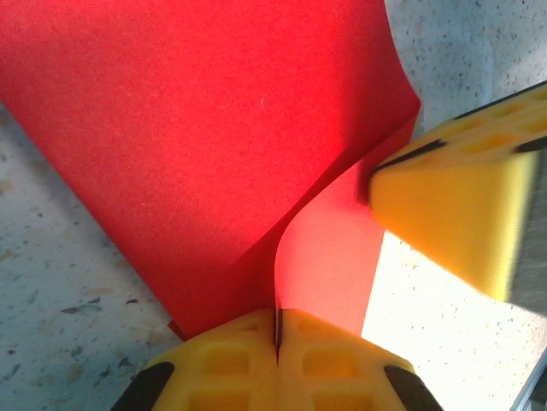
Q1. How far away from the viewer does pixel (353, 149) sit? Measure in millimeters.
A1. Looks like 100 mm.

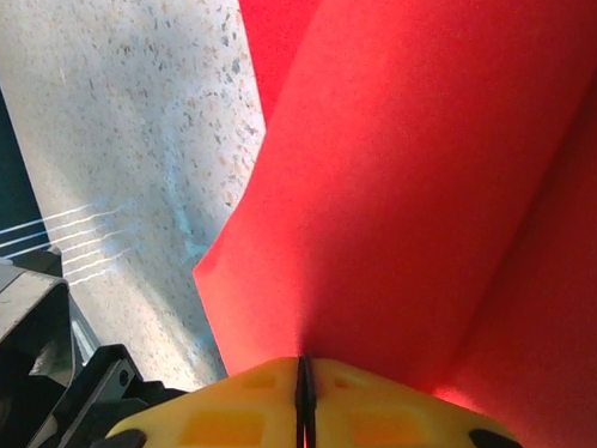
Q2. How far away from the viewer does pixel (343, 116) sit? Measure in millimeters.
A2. Looks like 79 mm.

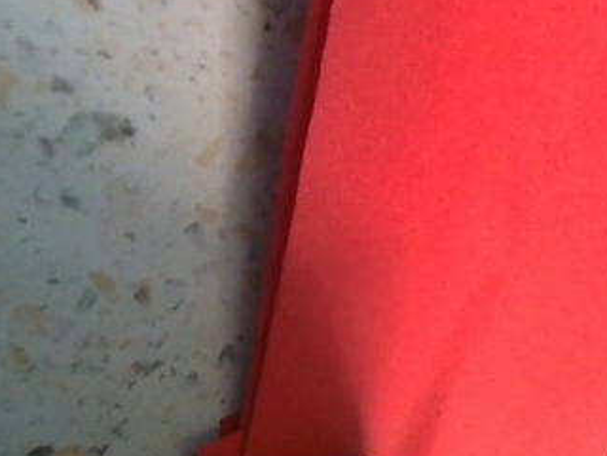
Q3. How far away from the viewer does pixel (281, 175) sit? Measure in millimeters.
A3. Looks like 74 mm.

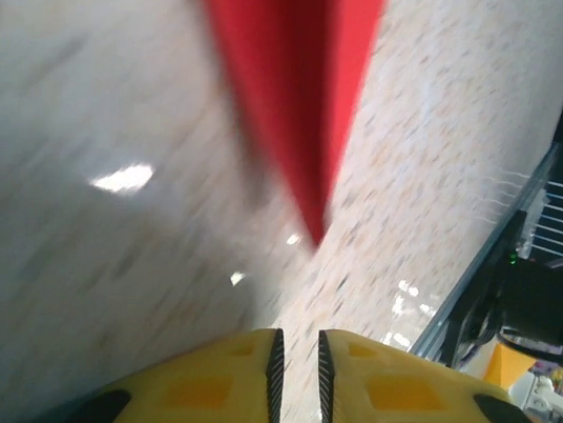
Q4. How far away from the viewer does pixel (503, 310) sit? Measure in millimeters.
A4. Looks like 331 mm.

